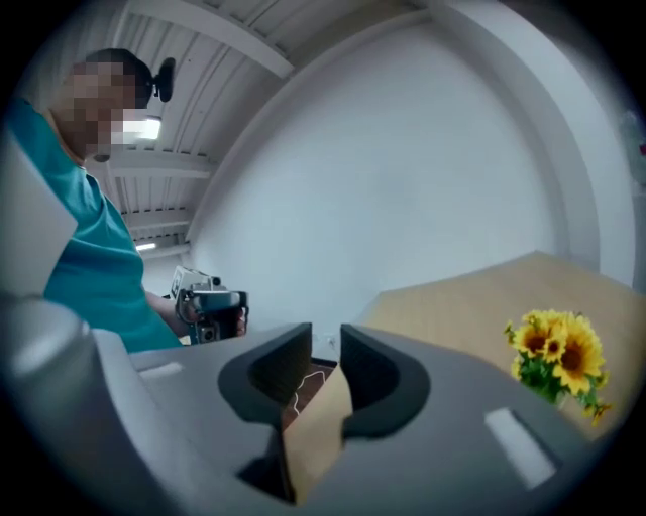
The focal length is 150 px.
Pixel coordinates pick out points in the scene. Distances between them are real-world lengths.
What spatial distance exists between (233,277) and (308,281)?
1425 mm

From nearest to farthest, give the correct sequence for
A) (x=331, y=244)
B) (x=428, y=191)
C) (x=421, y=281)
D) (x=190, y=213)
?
1. (x=428, y=191)
2. (x=421, y=281)
3. (x=331, y=244)
4. (x=190, y=213)

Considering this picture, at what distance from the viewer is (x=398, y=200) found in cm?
78.5

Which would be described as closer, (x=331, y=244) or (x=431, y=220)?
(x=431, y=220)

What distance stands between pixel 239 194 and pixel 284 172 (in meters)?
0.753

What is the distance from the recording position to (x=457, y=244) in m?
0.649

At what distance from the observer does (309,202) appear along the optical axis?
1.099 m

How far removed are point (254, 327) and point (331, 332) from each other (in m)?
1.384

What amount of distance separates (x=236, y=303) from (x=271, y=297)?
152.0 cm

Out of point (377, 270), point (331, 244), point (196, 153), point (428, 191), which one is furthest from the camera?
point (196, 153)

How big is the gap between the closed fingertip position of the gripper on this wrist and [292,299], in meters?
1.392

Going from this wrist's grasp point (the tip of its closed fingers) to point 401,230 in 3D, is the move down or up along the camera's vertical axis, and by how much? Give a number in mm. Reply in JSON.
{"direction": "up", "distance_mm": 184}

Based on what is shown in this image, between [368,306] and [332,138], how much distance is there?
1.194m

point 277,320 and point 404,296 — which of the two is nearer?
point 404,296

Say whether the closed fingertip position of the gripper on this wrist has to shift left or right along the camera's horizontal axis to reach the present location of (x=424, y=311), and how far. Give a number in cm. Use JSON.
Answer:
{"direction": "right", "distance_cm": 41.8}

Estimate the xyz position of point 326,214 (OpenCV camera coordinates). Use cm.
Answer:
(1.8, -27.4, 104.3)

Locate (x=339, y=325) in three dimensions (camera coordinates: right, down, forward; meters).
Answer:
(0.129, 0.589, 1.170)

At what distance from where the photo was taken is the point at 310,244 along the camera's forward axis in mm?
1169

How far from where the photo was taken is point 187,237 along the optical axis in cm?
311.2

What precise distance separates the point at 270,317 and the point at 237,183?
164.9 centimetres

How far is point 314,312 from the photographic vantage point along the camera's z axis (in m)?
1.290

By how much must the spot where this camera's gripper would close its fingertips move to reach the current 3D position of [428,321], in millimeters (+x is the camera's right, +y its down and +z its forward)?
(389, 199, 357)

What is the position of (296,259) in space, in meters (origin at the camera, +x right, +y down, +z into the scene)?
(-0.235, 0.054, 1.277)

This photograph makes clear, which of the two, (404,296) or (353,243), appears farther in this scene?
(353,243)

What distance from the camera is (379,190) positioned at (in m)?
0.831

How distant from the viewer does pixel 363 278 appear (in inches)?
38.93

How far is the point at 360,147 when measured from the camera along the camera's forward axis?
2.697ft
